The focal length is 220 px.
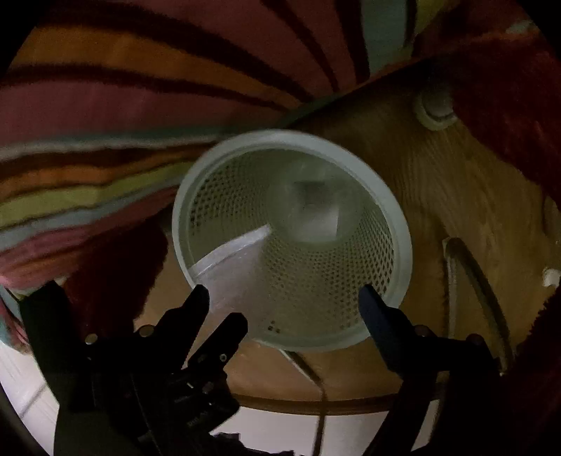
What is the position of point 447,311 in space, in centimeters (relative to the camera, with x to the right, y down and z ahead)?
(40.4, 20.3, 38.9)

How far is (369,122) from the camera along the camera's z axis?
1.032 ft

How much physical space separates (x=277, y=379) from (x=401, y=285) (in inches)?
29.73

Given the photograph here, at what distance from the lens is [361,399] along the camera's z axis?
0.61 metres

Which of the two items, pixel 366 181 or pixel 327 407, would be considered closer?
pixel 366 181

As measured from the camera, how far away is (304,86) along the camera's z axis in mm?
155

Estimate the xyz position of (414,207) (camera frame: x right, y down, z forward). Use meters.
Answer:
(0.239, -0.040, 0.344)

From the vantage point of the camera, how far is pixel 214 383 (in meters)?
0.07

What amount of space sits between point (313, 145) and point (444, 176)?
315mm

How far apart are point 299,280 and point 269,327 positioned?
9.3 centimetres

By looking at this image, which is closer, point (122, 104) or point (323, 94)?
point (122, 104)

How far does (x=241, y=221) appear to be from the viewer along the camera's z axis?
0.33 metres

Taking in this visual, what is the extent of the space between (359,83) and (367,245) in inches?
8.02

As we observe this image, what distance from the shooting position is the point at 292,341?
241 mm

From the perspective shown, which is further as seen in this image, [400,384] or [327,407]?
[327,407]

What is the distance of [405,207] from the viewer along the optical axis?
0.35 metres

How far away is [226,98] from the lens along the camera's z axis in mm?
119

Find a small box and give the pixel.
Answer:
(316,210)
